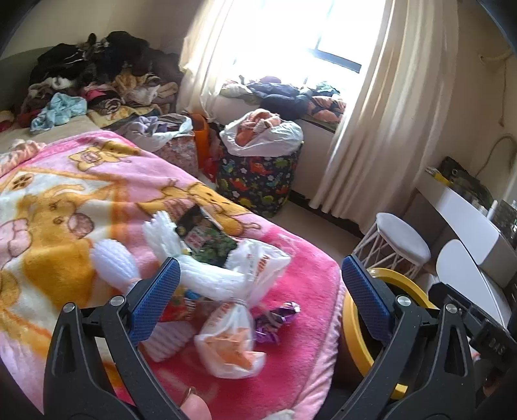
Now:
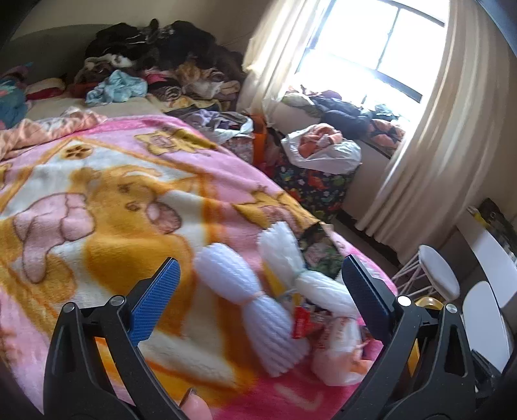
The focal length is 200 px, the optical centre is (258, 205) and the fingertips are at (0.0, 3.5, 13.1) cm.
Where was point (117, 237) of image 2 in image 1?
[44, 248]
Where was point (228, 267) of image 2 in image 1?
[109, 259]
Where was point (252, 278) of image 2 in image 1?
[129, 266]
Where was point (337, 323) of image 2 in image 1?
[218, 309]
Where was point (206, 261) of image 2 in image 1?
[97, 256]
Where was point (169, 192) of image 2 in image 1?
[86, 203]
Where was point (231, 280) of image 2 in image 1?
[112, 270]
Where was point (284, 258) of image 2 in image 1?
[160, 245]
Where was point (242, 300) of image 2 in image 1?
[123, 287]
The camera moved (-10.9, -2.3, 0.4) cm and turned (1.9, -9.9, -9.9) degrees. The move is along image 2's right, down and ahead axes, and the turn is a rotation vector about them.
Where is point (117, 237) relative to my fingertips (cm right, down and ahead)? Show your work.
In image 1: (44, 248)
Lens distortion: too large to triangulate
Depth by eye ≈ 19.3 cm
Right of the camera ≈ -17.0 cm
Down from the camera ≈ 3.9 cm
Offset = (right, down, depth) − fingertips = (-17.0, 3.9, 19.3) − (0.0, 3.5, 13.1) = (-17.0, 0.4, 6.2) cm
Between the fingers? no
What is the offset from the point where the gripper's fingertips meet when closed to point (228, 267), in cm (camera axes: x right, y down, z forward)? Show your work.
In image 1: (109, 259)
Lens distortion: too large to triangulate
Depth by eye ≈ 18.4 cm
Right of the camera ≈ -2.9 cm
Down from the camera ≈ 6.0 cm
Offset = (right, down, depth) − fingertips = (-2.9, 6.0, 18.4) − (0.0, 3.5, 13.1) = (-2.9, 2.5, 5.3) cm
Between the fingers? no
